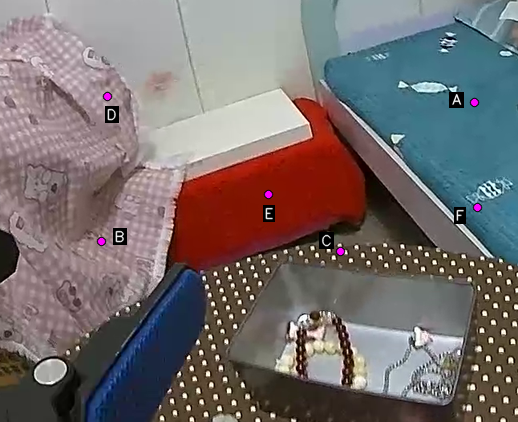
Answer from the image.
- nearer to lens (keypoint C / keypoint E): Keypoint C
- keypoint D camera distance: 47.0 in
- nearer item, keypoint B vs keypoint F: Keypoint F
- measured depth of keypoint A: 44.7 in
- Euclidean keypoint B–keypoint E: 18.8 in
